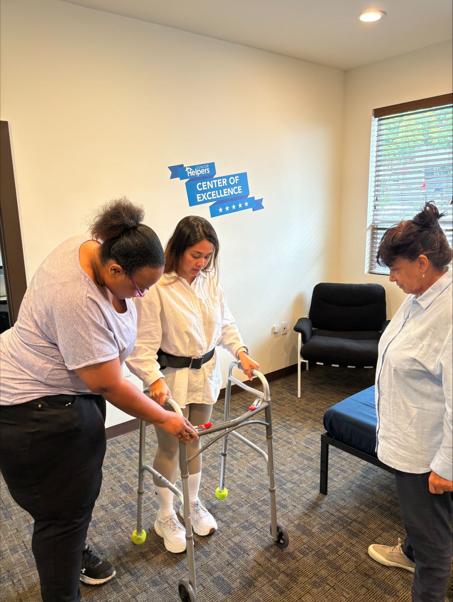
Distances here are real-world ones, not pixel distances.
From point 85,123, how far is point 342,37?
6.43ft

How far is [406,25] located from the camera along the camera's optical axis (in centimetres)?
292

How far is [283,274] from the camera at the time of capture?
3945mm

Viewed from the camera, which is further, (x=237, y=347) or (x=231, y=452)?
(x=231, y=452)

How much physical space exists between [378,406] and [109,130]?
2.31 meters

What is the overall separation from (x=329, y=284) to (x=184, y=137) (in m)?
1.88

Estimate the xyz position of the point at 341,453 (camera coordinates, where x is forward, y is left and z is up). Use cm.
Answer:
(281, -74, -99)

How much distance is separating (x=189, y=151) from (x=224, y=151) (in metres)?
0.32

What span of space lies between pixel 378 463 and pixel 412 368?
102cm

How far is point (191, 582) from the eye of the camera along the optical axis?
1653mm

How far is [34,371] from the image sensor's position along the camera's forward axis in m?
1.31

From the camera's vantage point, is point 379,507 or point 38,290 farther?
point 379,507

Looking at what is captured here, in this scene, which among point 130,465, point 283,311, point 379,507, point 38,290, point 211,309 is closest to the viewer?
point 38,290

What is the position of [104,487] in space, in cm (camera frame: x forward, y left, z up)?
(252, 70, -108)

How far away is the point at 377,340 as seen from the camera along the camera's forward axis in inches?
147

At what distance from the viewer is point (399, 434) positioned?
1394mm

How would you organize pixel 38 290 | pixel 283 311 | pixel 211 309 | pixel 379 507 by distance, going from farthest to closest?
1. pixel 283 311
2. pixel 379 507
3. pixel 211 309
4. pixel 38 290

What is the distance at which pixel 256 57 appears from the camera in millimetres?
3410

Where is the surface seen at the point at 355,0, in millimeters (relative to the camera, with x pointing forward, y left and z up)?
(2510, -747, 1734)

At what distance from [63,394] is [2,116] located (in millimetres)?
1811

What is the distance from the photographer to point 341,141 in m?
4.22

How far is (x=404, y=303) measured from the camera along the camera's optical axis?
4.68 feet

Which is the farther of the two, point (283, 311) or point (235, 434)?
point (283, 311)
